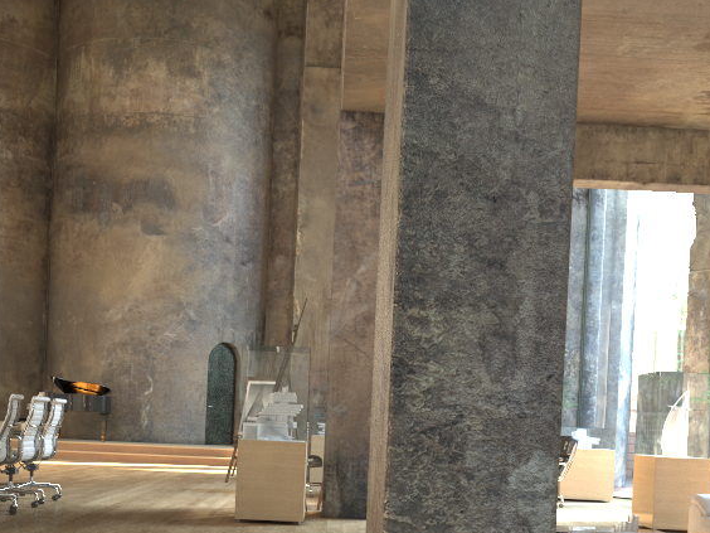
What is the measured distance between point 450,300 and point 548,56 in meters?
0.67

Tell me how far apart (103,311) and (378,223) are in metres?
14.6

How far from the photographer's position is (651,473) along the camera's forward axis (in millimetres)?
10531

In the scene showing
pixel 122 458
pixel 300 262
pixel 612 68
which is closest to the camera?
pixel 612 68

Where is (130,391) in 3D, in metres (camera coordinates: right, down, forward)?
(-4.84, 2.67, 23.69)

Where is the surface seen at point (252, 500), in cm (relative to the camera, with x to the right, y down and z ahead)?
(-89, 201, 939)

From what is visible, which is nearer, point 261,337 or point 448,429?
point 448,429

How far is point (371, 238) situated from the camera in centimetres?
1068

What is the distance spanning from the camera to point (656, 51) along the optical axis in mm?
8844

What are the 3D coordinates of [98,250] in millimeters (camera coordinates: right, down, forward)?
(-5542, -329, 24312)

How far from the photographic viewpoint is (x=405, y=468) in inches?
110

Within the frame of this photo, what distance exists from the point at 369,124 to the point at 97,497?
4.81 m

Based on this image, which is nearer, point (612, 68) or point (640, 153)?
point (612, 68)

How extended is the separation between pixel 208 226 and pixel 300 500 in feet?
51.4

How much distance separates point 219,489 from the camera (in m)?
13.9

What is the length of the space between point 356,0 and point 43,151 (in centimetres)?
1913

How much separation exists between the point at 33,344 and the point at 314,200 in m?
10.3

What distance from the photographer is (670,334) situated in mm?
31780

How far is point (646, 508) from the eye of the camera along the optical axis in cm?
1059

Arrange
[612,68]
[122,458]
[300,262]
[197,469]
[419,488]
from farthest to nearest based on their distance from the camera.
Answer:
[122,458] > [197,469] > [300,262] > [612,68] > [419,488]

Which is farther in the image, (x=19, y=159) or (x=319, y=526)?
(x=19, y=159)

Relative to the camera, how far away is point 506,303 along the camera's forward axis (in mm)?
2855

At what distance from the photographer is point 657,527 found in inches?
407
